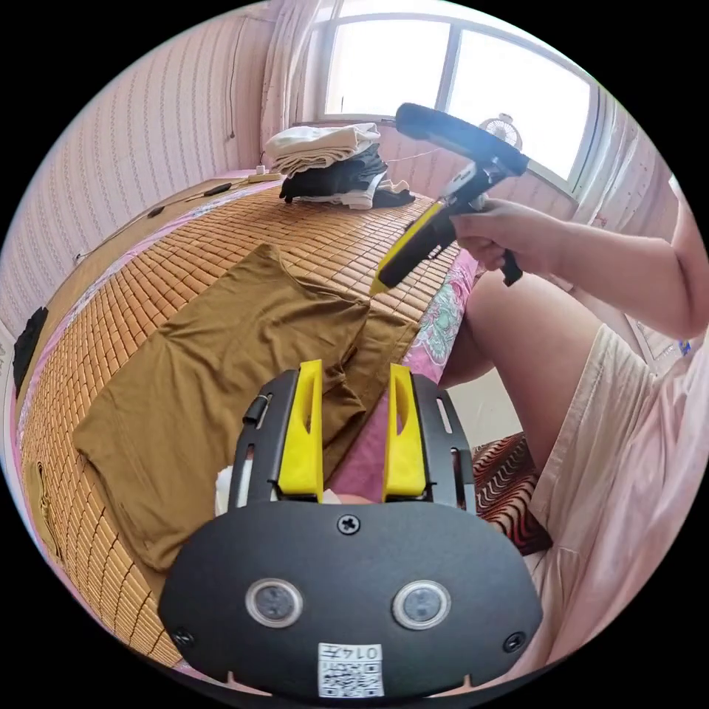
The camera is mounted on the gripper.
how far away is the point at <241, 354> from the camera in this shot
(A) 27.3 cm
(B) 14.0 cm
A
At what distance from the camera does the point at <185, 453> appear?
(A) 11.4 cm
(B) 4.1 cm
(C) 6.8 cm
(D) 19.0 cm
D
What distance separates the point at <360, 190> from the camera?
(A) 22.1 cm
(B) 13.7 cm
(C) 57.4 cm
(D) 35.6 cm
C
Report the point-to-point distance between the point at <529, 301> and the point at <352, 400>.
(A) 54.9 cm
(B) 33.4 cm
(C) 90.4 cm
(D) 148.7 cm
B
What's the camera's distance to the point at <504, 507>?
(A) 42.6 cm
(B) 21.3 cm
B
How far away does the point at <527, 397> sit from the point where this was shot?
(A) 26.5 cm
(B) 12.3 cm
A
